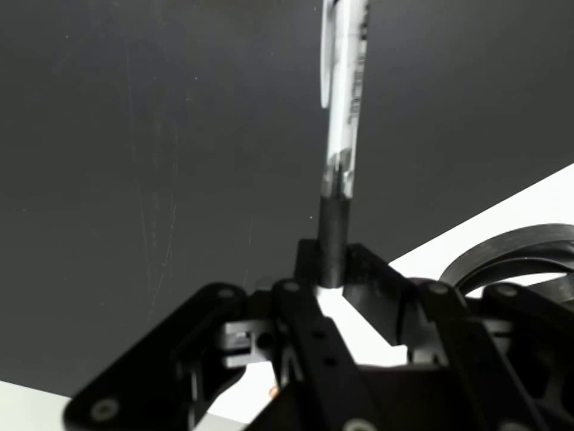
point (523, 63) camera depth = 35 cm.
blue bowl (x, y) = Not found.
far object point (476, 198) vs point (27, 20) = Point (476, 198).
